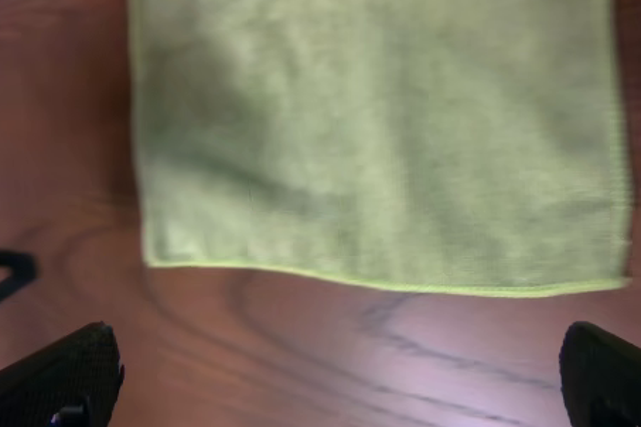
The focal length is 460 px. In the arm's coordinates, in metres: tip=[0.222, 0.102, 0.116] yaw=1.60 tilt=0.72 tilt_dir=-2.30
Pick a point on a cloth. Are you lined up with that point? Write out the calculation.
Cloth: pixel (377, 113)
Going straight down, the gripper lands at: (488, 282)
Offset right in the image ≈ -0.055 m
Offset up in the image ≈ 0.080 m
Image right, in the arm's axes = (cos(yaw), sin(yaw)) = (cos(1.60), sin(1.60)) = (-0.029, 1.000)
Image up, in the arm's axes = (-sin(yaw), cos(yaw)) = (-1.000, -0.029)
Move = offset right × image right + offset up × image up = -0.055 × (-0.029, 1.000) + 0.080 × (-1.000, -0.029) = (-0.078, -0.057) m
Target = tip + move = (0.222, 0.102) + (-0.078, -0.057) = (0.144, 0.045) m
Length of the move = √((-0.078)² + (-0.057)²) = 0.097 m
Lined up (within 0.02 m)? 0.097 ≥ 0.02, so no
